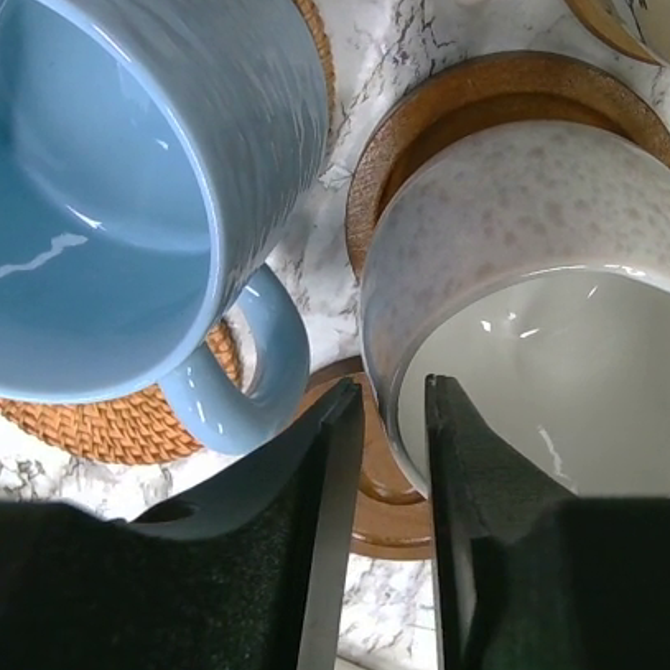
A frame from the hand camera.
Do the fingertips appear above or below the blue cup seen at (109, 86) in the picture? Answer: Below
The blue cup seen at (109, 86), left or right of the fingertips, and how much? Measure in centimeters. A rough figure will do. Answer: 8 centimeters to the left
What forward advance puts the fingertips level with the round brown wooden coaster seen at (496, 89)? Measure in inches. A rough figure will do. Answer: 3 inches
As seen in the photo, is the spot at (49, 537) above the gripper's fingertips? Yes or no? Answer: No
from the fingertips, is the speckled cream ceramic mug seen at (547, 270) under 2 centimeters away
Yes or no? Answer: No
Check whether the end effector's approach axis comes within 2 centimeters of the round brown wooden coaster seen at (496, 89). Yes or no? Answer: No
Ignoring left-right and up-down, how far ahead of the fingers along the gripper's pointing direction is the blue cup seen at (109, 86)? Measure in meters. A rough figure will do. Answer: 0.09 meters
